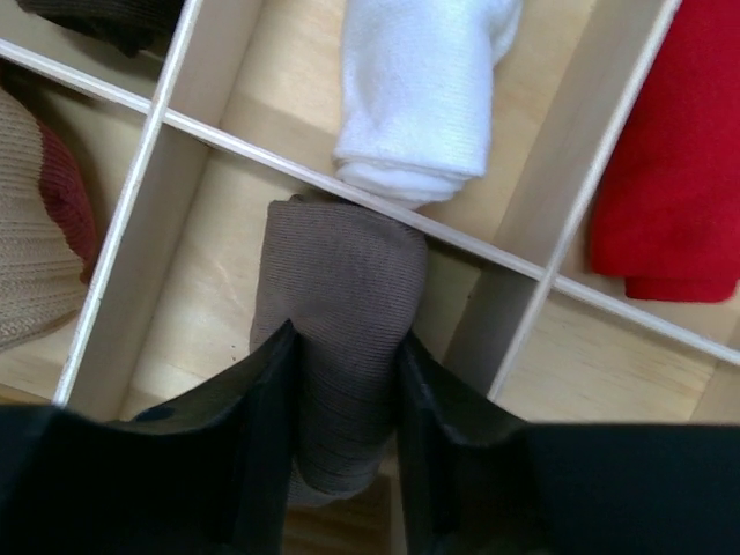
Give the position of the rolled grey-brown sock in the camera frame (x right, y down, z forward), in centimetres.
-0.7, 0.2, 12.2
